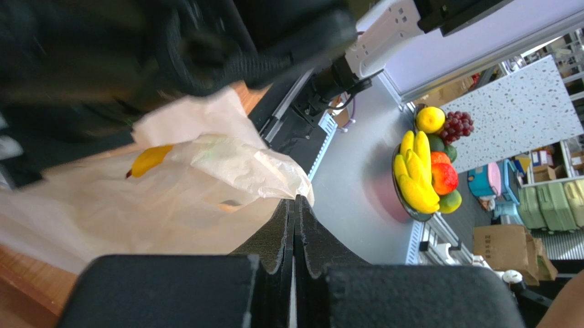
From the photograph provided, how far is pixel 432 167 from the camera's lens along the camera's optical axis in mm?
733

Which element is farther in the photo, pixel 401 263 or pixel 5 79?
pixel 401 263

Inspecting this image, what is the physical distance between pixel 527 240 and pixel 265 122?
11.441 ft

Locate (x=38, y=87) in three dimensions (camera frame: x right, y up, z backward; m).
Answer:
(-0.072, 0.022, -0.082)

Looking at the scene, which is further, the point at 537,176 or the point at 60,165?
the point at 537,176

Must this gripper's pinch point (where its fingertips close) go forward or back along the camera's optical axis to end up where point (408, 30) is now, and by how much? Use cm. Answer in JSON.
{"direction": "forward", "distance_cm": 21.6}

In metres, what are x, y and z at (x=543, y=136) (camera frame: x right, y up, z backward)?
(1.858, 0.226, -2.201)

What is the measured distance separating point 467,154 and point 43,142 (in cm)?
284.2

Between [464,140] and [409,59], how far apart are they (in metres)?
1.94

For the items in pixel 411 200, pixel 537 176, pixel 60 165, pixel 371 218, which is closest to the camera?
pixel 60 165

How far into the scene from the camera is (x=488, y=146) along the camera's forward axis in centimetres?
239.5

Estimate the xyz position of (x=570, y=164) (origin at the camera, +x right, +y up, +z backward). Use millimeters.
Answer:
(3398, 27, -3626)

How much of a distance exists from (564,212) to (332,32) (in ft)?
14.82

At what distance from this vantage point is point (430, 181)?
2.317 feet

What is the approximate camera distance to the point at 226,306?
0.03 meters

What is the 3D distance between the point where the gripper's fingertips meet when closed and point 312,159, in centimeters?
42.7

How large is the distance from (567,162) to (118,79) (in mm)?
4926

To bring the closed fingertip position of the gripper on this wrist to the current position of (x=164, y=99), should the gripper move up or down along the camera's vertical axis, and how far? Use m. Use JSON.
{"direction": "up", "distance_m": 0.051}

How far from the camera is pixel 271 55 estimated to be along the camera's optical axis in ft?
0.41

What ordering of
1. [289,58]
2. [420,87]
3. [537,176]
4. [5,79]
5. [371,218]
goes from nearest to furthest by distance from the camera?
[5,79] → [289,58] → [371,218] → [420,87] → [537,176]

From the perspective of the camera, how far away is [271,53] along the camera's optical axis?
123 millimetres

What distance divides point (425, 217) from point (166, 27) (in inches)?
30.07

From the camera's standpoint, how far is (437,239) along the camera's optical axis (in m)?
0.83

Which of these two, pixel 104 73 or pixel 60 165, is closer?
pixel 104 73

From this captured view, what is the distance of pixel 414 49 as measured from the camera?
79.6cm

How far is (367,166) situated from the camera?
2.280ft

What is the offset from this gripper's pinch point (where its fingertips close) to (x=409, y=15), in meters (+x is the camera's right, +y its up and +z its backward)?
(0.136, 0.201, -0.203)
